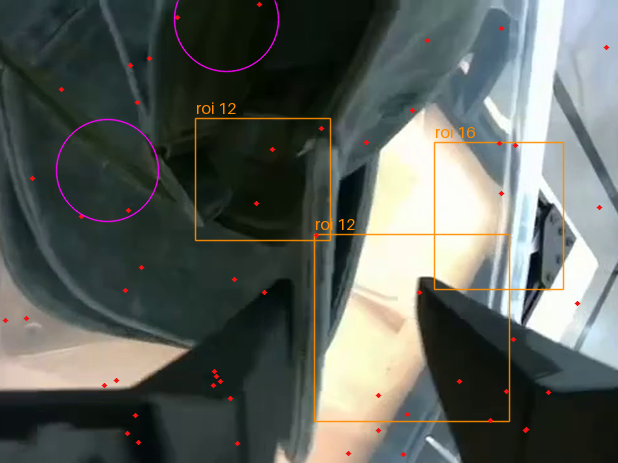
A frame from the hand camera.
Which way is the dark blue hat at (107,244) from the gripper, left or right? left
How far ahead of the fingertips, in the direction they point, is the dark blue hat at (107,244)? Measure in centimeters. 10
